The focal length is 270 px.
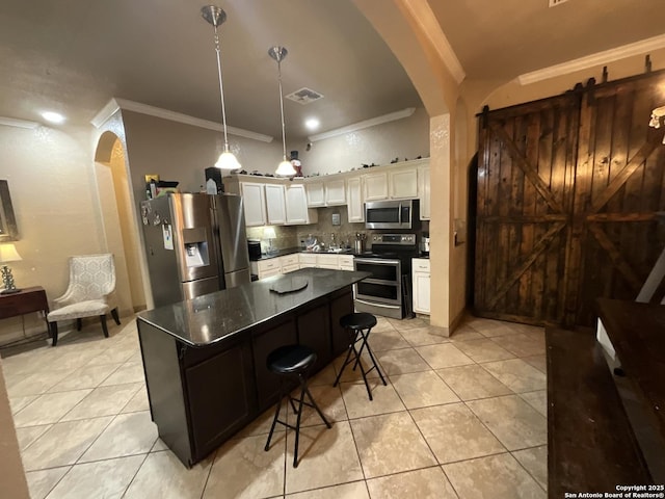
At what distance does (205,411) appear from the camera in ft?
5.59

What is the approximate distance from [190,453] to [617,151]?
4.50m

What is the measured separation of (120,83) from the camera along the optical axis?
115 inches

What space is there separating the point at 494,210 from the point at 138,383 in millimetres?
4373

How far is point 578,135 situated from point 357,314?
119 inches

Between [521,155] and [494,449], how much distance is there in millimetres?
3067

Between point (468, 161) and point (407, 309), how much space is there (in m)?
2.13

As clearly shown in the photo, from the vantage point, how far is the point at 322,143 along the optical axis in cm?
511

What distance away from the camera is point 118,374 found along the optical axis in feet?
9.12

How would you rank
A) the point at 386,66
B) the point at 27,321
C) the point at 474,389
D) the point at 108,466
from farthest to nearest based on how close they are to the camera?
the point at 27,321, the point at 386,66, the point at 474,389, the point at 108,466

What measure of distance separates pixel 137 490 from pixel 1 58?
3.58 metres

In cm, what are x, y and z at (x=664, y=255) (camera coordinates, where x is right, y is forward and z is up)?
(277, 228, -5)

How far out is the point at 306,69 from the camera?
9.11 feet

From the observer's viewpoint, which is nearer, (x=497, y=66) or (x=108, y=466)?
(x=108, y=466)

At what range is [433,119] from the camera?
293 centimetres

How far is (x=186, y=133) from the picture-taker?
396 centimetres

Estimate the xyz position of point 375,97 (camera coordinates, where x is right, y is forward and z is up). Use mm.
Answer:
(562, 3564, 1985)

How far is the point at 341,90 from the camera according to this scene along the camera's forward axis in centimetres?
332

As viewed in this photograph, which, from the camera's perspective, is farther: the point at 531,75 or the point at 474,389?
the point at 531,75

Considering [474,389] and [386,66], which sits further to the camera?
[386,66]

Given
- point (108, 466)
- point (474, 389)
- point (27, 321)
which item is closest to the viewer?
point (108, 466)

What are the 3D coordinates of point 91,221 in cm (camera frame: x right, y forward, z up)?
(-372, 423, 43)

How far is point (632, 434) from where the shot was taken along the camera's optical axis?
1.24 m
